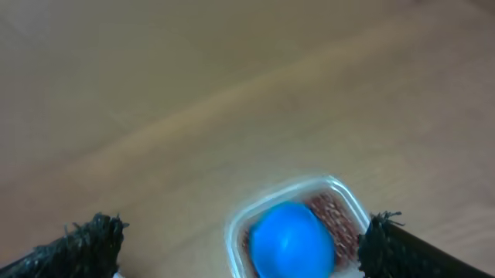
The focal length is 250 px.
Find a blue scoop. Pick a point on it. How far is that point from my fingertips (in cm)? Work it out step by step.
Where the fingertips would meet: at (244, 229), depth ≈ 9.5 cm
Blue scoop: at (291, 246), depth ≈ 27.9 cm
Forward = object depth - fingertip depth = 27.9 - 9.5 = 18.4 cm
Right of the fingertips ≈ 5.1 cm
Down from the fingertips ≈ 8.7 cm
Straight-line distance = √(forward² + right² + down²) = √(18.4² + 5.1² + 8.7²) = 21.0 cm
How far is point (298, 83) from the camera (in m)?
0.481
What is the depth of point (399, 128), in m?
0.388
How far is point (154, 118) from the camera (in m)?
0.521
